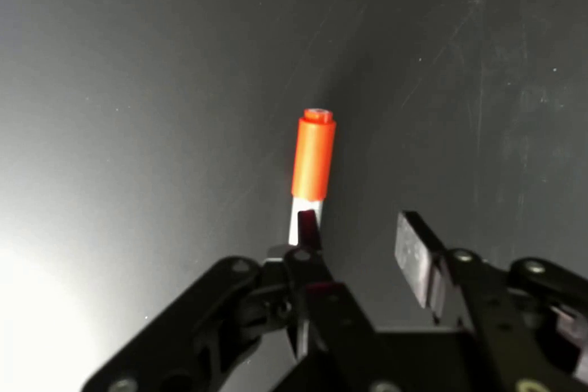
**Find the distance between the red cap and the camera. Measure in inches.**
Approx. 9 inches.

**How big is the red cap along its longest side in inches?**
Approx. 2 inches.

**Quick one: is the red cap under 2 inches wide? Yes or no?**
Yes.

